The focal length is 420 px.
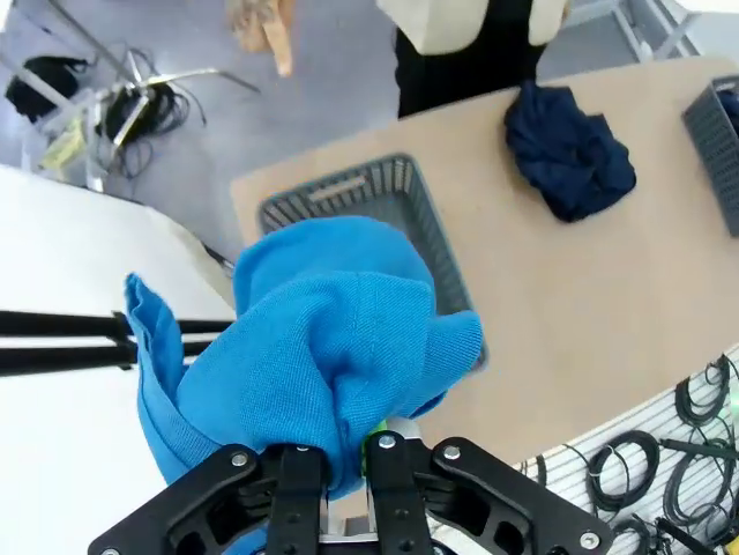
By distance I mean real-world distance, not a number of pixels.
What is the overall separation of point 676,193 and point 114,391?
1.11m

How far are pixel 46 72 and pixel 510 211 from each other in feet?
7.67

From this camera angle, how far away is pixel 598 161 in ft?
1.89

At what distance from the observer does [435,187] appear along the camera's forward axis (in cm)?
65.1

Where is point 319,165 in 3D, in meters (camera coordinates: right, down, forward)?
(-0.082, -0.189, 0.671)

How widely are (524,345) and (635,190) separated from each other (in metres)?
0.35

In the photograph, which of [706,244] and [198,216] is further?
[198,216]

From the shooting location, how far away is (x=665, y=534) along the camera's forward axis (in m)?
0.67

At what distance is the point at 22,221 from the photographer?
0.79 meters

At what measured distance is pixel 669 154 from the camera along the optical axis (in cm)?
62.6

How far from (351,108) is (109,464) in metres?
1.52

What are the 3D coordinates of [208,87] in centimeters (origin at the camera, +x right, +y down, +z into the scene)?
(-74.2, -89.3, 169.6)

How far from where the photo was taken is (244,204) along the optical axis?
0.68m

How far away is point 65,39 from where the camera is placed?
6.077 feet

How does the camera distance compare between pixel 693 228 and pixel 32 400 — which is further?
pixel 693 228

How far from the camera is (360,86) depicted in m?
1.63

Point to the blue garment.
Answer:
[329,348]

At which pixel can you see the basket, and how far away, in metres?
(337, 191), 0.580 metres

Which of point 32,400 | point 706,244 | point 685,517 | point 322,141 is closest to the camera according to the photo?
point 32,400
